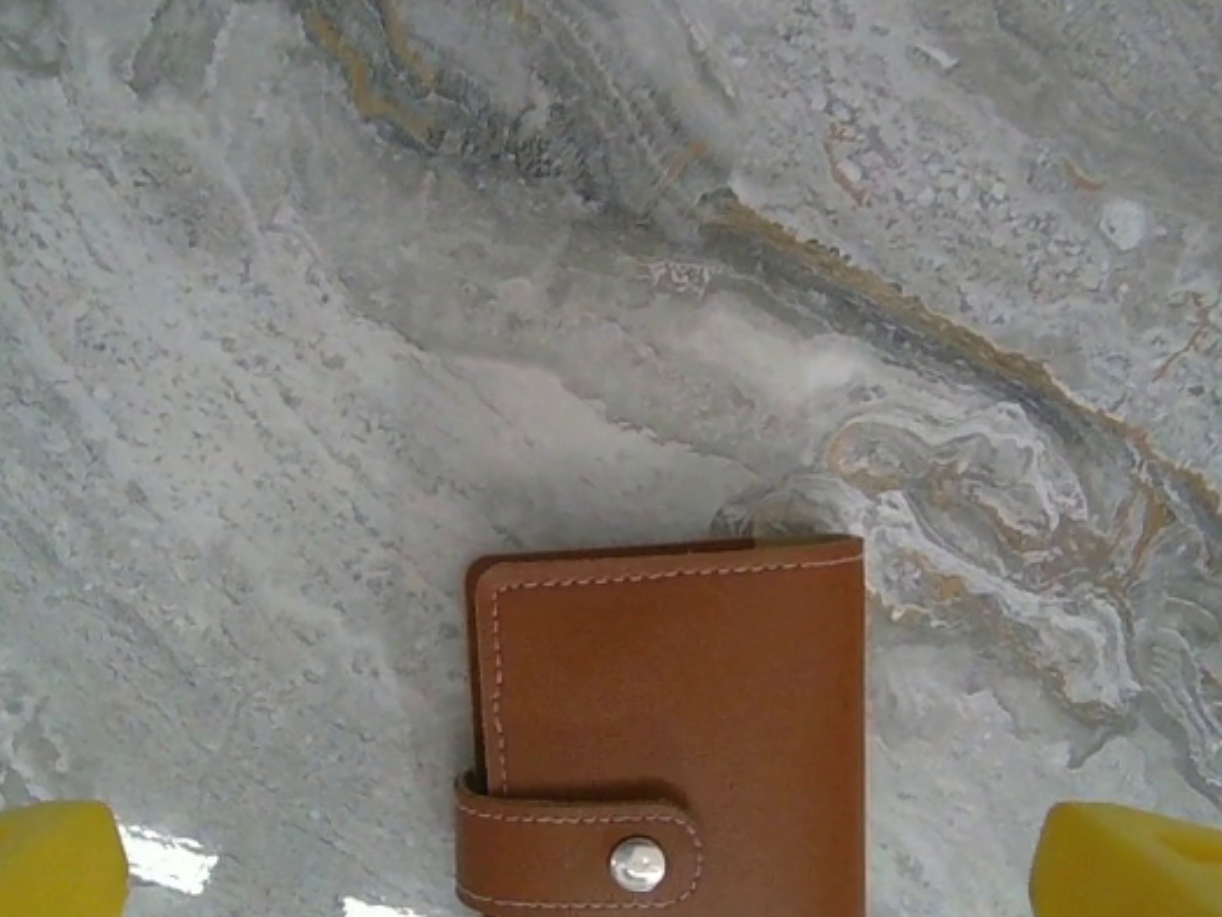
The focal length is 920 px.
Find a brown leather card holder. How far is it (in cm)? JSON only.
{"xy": [677, 698], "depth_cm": 16.2}
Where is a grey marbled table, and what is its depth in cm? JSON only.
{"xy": [274, 299], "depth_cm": 16.7}
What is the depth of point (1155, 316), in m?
0.19
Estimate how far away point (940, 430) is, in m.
0.19
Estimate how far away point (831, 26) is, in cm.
17.7
